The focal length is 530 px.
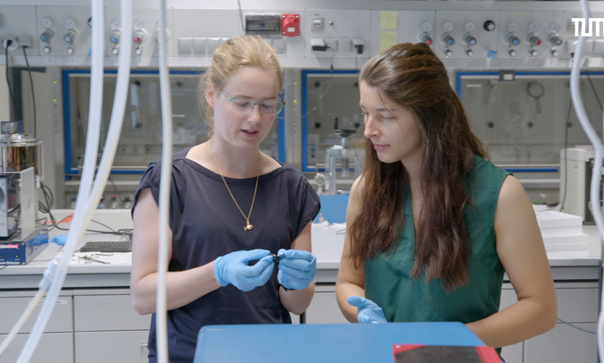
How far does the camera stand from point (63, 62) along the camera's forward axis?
9.44ft

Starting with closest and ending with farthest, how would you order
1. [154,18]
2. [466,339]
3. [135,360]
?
[466,339], [135,360], [154,18]

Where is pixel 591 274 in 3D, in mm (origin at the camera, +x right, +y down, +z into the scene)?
(1296, 415, 2355)

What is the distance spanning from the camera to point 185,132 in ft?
13.9

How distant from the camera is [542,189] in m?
4.30

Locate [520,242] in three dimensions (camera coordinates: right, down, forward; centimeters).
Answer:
(46, 13, 112)

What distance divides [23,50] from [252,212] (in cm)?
224

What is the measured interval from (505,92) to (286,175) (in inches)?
139

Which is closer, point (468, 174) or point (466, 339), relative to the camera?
point (466, 339)

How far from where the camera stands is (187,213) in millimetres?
1217

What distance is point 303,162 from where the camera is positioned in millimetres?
4238

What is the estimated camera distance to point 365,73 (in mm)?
1205

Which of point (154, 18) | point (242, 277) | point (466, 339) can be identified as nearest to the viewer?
point (466, 339)

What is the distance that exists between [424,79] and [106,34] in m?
2.20

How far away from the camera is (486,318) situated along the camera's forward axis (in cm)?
114

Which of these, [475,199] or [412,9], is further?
[412,9]

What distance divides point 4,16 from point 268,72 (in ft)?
7.61

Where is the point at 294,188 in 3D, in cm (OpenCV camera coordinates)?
(-2, 2, 134)

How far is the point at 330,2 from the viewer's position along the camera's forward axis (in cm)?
300

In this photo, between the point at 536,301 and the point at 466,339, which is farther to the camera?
the point at 536,301

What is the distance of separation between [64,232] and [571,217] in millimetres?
2553

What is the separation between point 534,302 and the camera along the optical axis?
1115 millimetres

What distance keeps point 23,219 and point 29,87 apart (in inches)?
78.3
